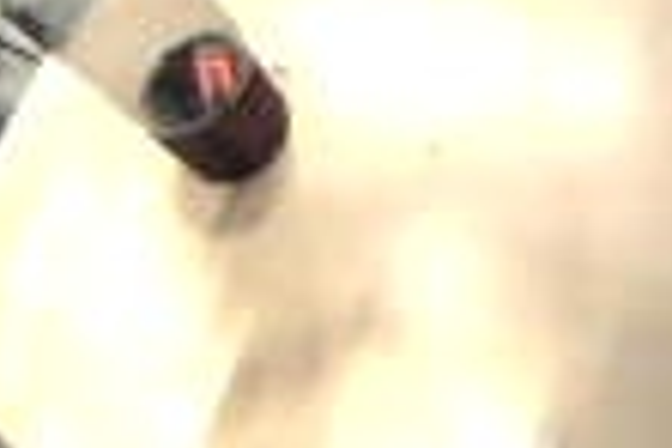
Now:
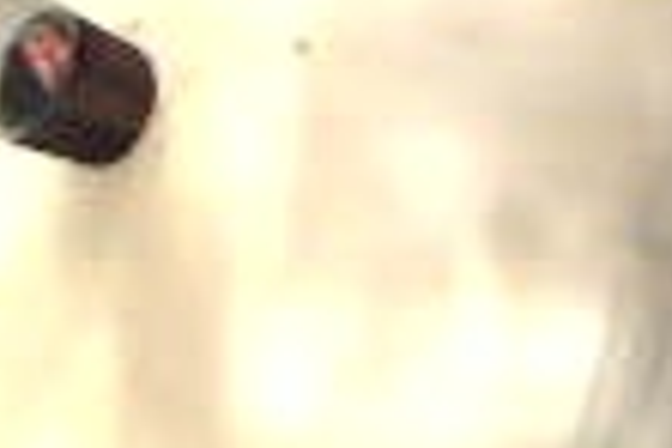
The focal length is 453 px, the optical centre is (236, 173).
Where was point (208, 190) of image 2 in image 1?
[310, 238]
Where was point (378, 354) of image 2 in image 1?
[421, 415]
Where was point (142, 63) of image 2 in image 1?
[281, 107]
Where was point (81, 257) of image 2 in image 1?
[168, 257]
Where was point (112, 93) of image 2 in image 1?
[256, 127]
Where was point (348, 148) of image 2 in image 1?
[444, 243]
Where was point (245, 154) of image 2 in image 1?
[352, 219]
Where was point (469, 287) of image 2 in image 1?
[509, 382]
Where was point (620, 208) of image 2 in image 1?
[637, 354]
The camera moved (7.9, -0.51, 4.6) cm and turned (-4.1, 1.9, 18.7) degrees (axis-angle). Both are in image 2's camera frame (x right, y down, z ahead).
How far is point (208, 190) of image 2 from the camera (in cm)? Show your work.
In image 1: (310, 238)
Lens distortion: small
With the camera's turn undone = (310, 238) rotated by (4.1, -1.9, -18.7) degrees = (306, 181)
Disparity in x = 306 - 208 = 98 px
Pixels from centre = 306 - 236 = 70 px
Depth = (focal length × move right - pixels from centre × move ahead) / disparity = (453 × 7.9 - 70 × 4.6) / 98 = (3578.7 - 322) / 98 = 3256.7 / 98 = 33.2 cm
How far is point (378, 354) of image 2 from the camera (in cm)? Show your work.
In image 1: (421, 415)
Lens distortion: too large to triangulate
Estimated depth ≈ 24.2 cm
